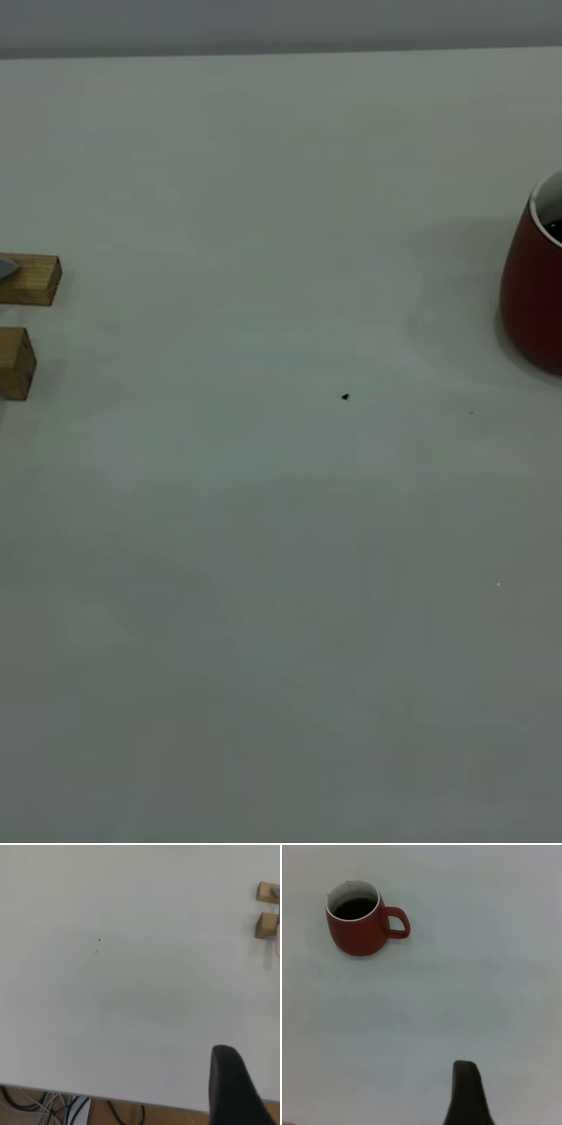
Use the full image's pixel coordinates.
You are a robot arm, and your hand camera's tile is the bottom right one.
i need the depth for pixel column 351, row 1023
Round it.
Somewhere near 20 in.
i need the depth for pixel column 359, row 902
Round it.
Somewhere near 22 in.
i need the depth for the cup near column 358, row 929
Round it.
Somewhere near 20 in.
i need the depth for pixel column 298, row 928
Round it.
Somewhere near 23 in.
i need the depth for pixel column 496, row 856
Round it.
Somewhere near 26 in.
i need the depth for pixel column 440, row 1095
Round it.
Somewhere near 18 in.
